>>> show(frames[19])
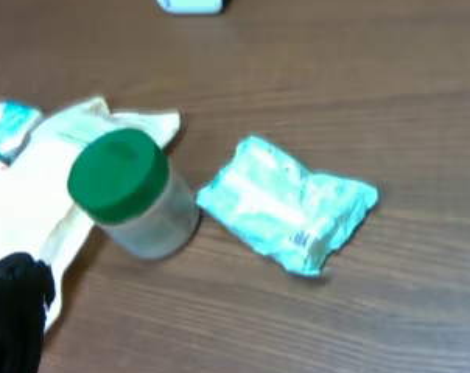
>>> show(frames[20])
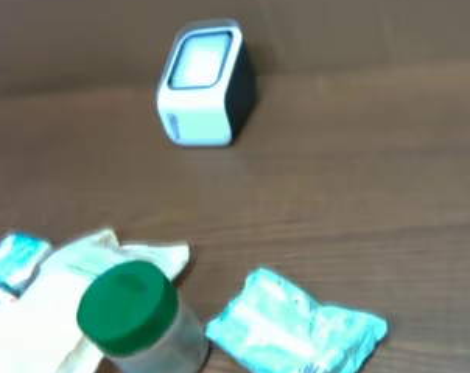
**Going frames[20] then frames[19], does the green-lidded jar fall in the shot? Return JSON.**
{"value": "no"}

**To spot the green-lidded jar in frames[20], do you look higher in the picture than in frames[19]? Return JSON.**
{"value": "no"}

